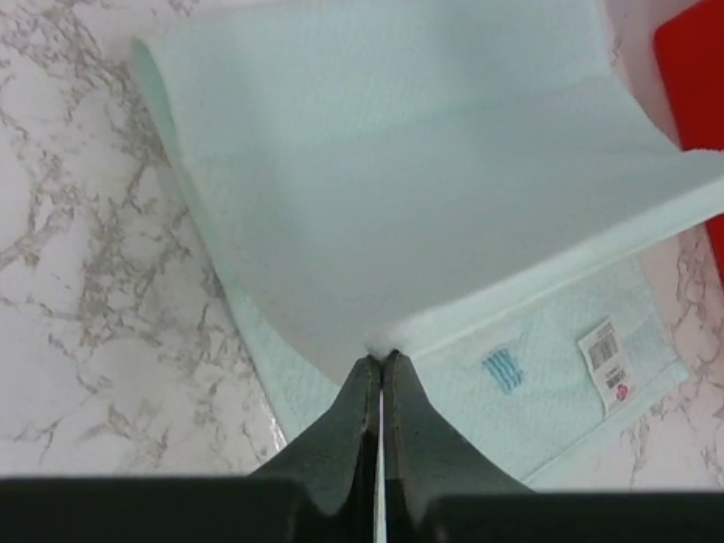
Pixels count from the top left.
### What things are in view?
Mint green towel, barcode label, red object, marbled surface, gripper

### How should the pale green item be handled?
Pinch an edge and move slowly

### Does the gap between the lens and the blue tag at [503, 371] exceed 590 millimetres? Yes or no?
no

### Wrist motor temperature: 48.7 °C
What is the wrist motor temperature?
The wrist motor temperature is 48.7 °C.

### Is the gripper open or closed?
Closed, pinching fabric

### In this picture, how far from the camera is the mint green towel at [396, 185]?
255 millimetres

